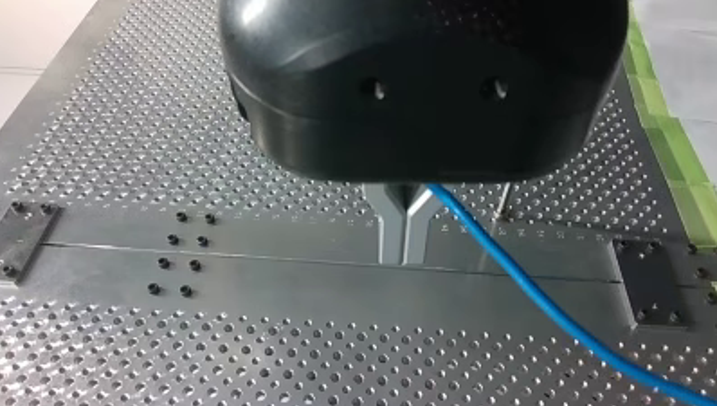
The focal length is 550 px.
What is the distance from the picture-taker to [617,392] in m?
0.453

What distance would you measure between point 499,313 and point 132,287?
13.60 inches

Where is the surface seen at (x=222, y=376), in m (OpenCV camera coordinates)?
(-0.115, 0.146, 0.459)

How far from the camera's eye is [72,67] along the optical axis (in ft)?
2.473

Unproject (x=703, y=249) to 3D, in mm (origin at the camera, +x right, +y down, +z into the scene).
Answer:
(353, 48, 558)

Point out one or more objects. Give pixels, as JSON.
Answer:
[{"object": "blue cable", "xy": [553, 305]}]

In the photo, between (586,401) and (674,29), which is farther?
(674,29)

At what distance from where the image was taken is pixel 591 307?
1.672 feet

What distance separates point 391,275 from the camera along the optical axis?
20.94 inches

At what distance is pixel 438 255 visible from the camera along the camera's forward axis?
0.549 m

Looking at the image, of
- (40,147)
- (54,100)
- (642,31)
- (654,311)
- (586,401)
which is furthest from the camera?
(642,31)

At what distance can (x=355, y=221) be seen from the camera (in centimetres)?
57.8

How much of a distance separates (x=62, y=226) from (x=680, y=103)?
0.760m

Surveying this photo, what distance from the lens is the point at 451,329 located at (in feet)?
1.615

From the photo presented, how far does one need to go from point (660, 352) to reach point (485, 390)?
165mm

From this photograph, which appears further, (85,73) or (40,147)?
(85,73)

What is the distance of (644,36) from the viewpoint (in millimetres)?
832

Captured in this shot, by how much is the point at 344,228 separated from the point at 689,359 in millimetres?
338
